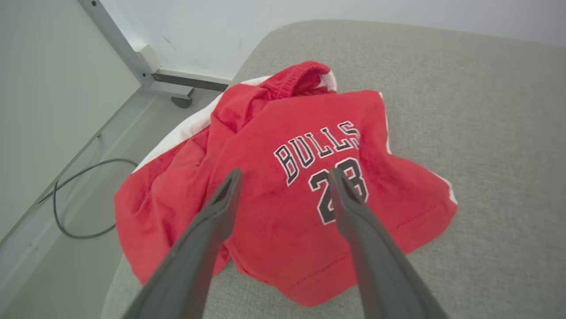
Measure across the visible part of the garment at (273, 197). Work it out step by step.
Physical size ≈ 17.6 cm
Opposite edges: (216, 99), (331, 297)
Size in the image = sqrt((331 - 216)^2 + (297 - 99)^2) = 229 px
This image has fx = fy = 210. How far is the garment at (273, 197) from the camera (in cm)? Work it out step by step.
Depth = focal length * physical size / size in the image = 210 * 17.6 / 229 = 16.1 cm
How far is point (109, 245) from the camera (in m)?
0.51
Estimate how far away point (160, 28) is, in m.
0.57
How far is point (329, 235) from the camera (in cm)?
13.1
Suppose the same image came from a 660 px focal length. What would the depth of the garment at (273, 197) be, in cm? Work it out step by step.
Depth = focal length * physical size / size in the image = 660 * 17.6 / 229 = 50.7 cm
